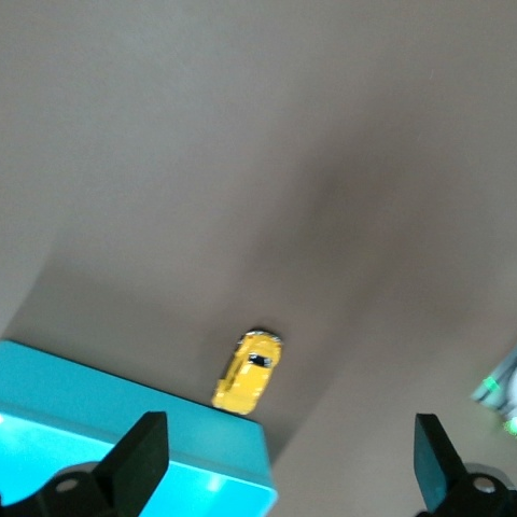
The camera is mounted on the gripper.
(1) With x increasing rightward, is the step dx from the image centre to the teal bin at pixel 49,414 positive?
Solution: no
(2) After exchanging the two side halves of this picture, would the left half contain the part of the teal bin at pixel 49,414?
Solution: no
